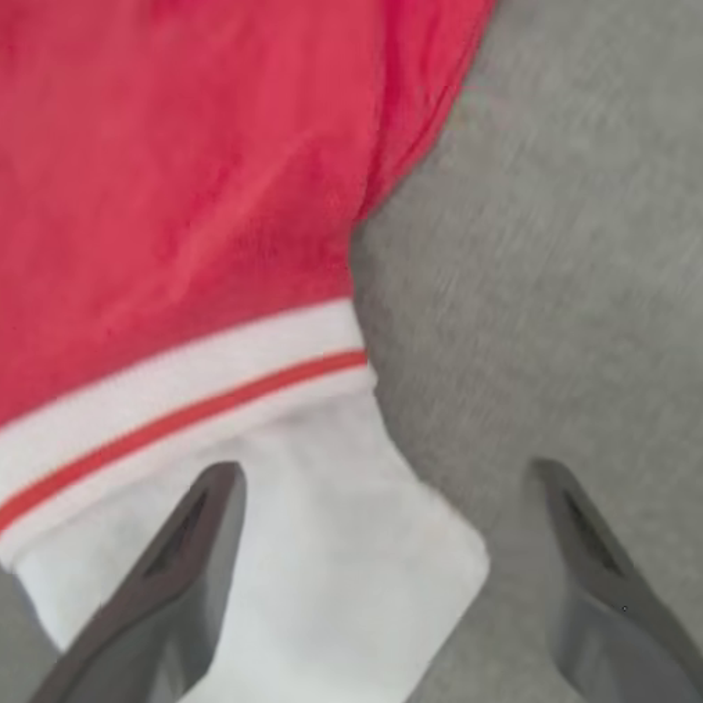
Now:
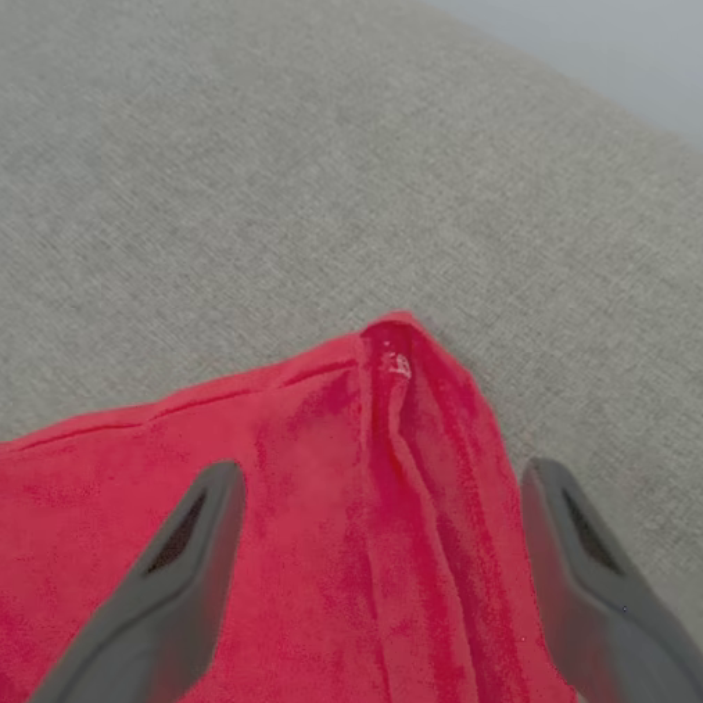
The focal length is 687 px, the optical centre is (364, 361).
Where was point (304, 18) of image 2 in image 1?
out of view
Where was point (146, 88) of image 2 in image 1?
out of view
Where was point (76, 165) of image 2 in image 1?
out of view
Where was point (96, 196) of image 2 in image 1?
out of view
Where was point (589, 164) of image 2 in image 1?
out of view
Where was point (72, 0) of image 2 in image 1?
out of view
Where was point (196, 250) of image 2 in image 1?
out of view
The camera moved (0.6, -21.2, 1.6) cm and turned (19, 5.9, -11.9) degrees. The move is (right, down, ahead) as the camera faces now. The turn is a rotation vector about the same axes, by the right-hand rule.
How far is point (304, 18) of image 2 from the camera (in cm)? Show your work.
In image 1: out of view, so can't triangulate
Depth by eye ≈ 32.0 cm
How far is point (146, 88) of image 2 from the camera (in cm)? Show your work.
In image 1: out of view, so can't triangulate
Depth by eye ≈ 30.4 cm
